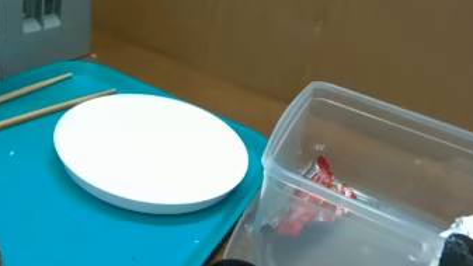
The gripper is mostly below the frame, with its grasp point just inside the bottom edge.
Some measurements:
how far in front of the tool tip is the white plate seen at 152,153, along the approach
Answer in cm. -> Estimated 31.1 cm.
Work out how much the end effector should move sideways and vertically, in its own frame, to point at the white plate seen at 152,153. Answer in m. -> Go 0.067 m to the left and 0.172 m down.
